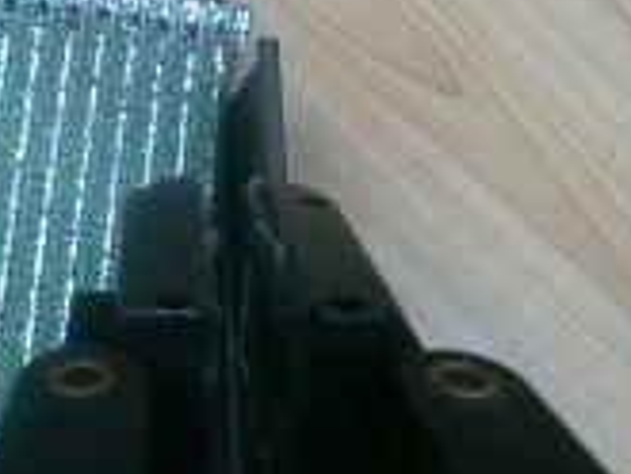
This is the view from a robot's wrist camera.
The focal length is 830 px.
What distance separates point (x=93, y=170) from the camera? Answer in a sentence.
I'd say 5.6 inches.
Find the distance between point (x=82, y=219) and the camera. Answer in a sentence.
It's 5.5 inches away.
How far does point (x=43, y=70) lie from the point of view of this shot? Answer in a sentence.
Point (x=43, y=70) sits about 5.7 inches away.
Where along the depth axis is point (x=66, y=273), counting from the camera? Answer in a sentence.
It's about 5.4 inches away.
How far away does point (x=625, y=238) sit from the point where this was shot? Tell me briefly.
Approximately 8.3 inches.
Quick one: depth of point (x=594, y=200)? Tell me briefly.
Estimated at 8.3 inches.
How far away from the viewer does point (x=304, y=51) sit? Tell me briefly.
Close to 7.6 inches.
